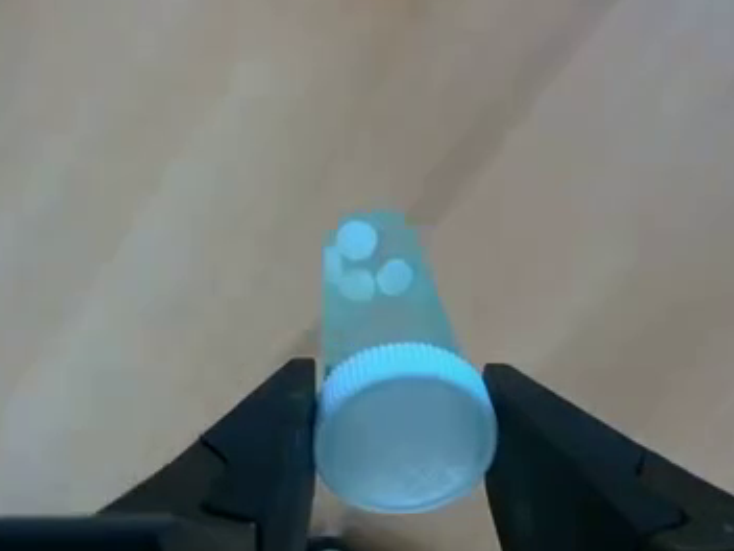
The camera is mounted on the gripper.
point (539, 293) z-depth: 36.1cm.
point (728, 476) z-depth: 39.3cm.
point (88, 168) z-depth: 19.3cm.
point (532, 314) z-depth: 36.3cm.
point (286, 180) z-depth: 19.6cm.
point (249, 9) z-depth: 18.4cm.
